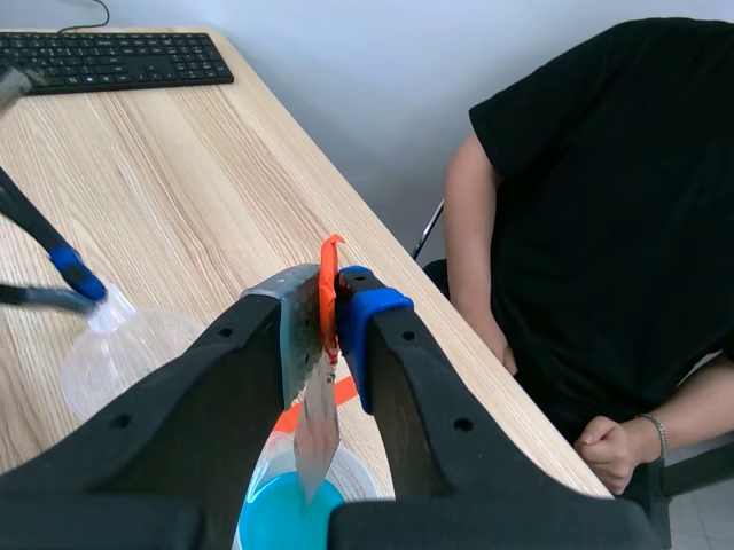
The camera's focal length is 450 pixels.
nearer to lens (the point at (85, 158) / the point at (252, 322)) - the point at (252, 322)
line length the point at (711, 173) to the point at (63, 119) - 75 centimeters
which farther the point at (486, 79) or the point at (671, 28) - the point at (486, 79)
